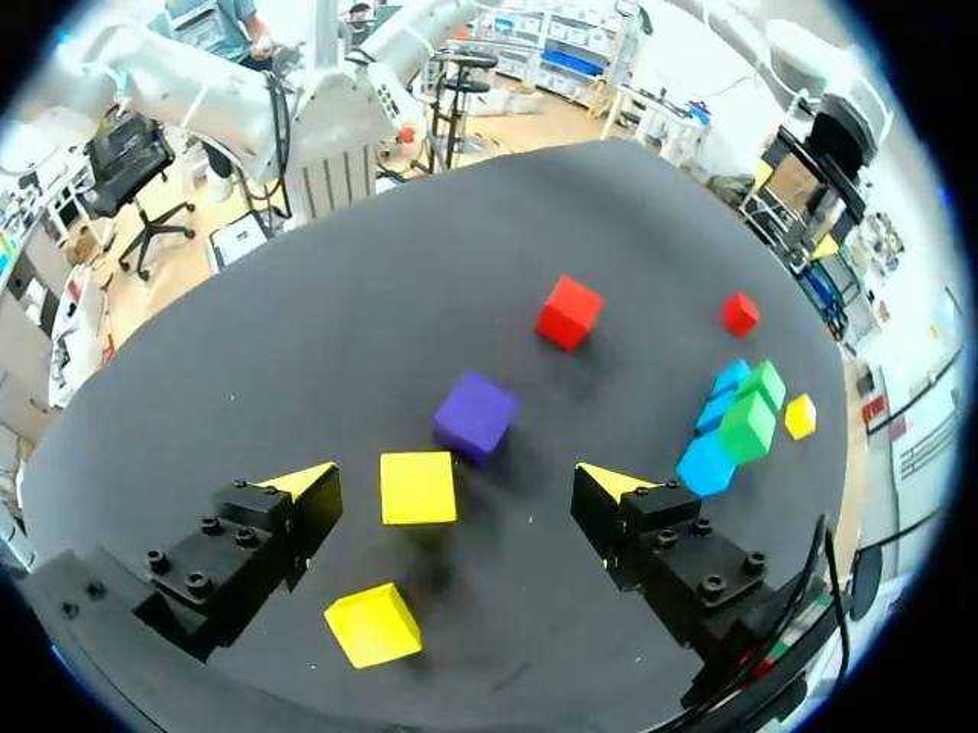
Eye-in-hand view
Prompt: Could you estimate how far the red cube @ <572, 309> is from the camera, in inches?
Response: 7.4 inches

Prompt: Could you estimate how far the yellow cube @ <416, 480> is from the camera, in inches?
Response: 4.9 inches

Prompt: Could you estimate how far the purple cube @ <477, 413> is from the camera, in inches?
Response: 5.7 inches

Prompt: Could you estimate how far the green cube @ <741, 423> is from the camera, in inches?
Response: 5.3 inches

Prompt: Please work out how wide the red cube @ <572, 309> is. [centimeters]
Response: 3.0 centimeters

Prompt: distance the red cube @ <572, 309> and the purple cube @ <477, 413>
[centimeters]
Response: 9.0 centimeters

